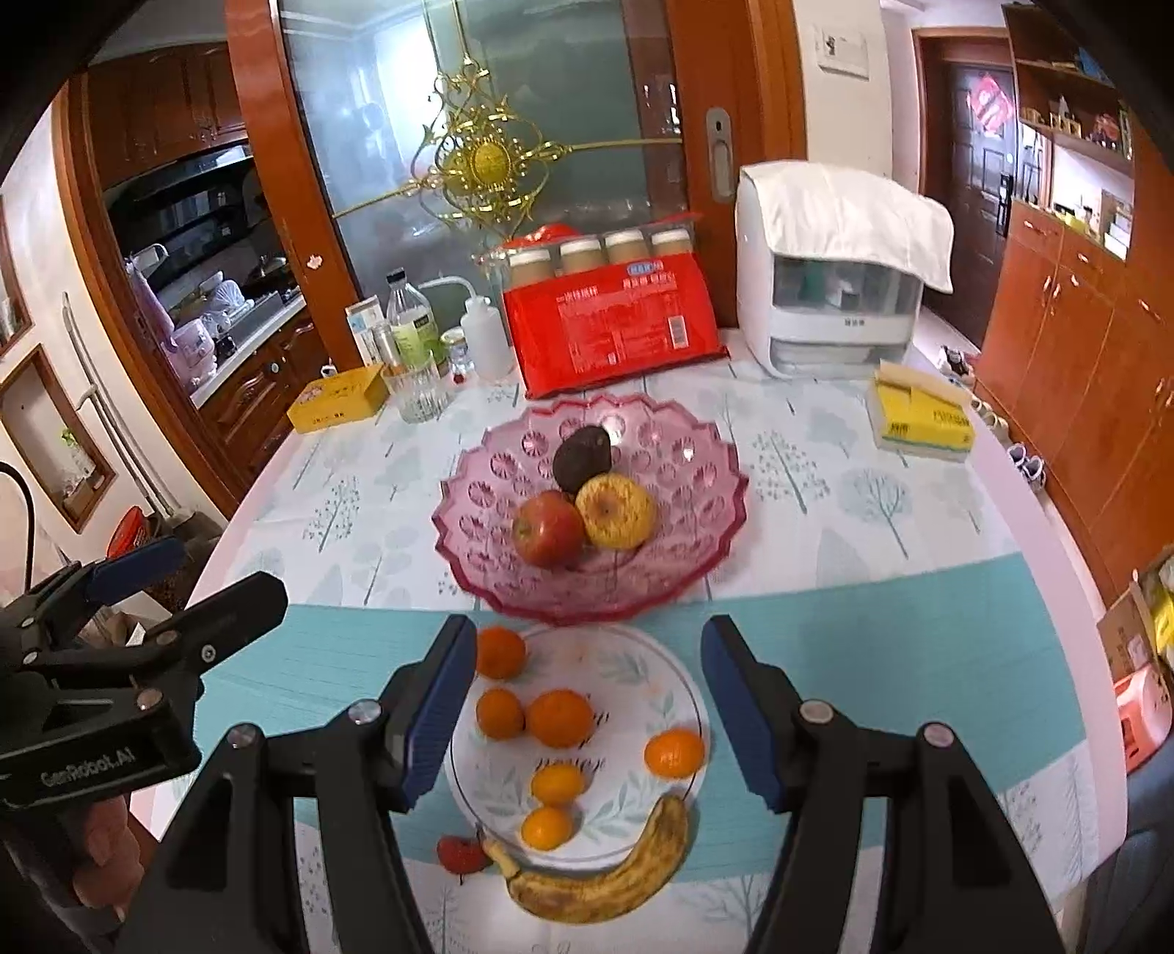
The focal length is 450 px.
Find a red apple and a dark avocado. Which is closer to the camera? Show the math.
Red apple: pixel (547, 529), depth ≈ 36.6 cm
Dark avocado: pixel (580, 456), depth ≈ 41.1 cm
Comparison: 36.6 < 41.1
Answer: red apple
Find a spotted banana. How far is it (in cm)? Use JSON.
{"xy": [608, 881], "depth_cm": 20.5}
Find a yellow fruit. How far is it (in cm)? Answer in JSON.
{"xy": [614, 509], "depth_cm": 38.3}
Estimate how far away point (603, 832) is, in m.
0.250
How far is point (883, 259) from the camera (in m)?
0.386
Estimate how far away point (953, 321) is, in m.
2.123
